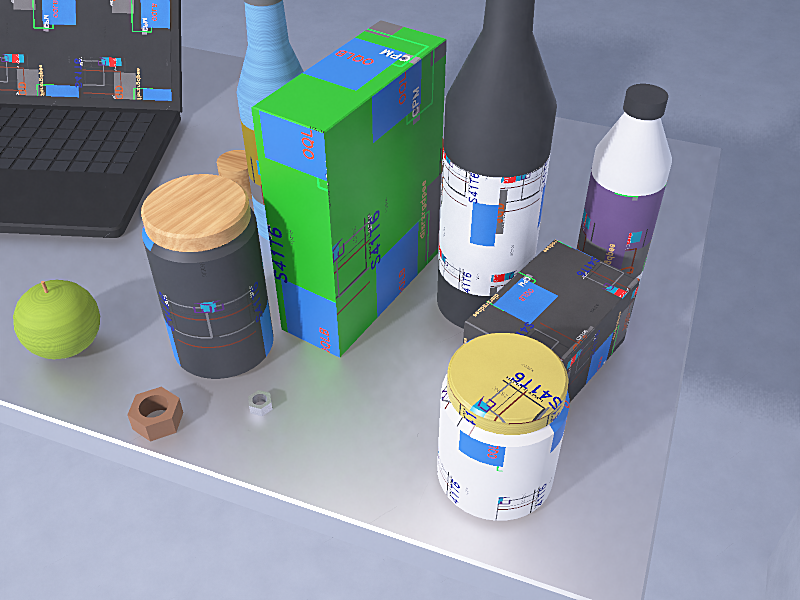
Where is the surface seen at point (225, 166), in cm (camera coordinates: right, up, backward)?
(-16.3, 12.5, -78.1)

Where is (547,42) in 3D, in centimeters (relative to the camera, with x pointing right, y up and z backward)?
(45.0, 78.6, -254.9)

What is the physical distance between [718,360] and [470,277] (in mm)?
1112

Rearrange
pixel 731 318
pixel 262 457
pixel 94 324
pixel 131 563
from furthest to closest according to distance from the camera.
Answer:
pixel 731 318 > pixel 131 563 > pixel 94 324 > pixel 262 457

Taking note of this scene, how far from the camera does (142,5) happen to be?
2.879 feet

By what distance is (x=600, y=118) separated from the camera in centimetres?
222.8

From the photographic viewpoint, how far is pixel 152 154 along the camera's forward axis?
0.836 m

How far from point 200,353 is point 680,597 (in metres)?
0.938

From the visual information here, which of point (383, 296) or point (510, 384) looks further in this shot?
point (383, 296)

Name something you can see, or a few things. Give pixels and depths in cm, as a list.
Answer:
- bottle (627,183): 62.6 cm

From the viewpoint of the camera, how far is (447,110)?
56.6cm

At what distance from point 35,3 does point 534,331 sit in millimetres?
660

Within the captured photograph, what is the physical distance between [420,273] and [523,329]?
16.5cm

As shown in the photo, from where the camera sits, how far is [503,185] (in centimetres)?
57.2

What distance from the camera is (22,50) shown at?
89.5 centimetres

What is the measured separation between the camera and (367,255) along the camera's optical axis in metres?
0.624

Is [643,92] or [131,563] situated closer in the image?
[643,92]

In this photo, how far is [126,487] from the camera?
54.41 inches
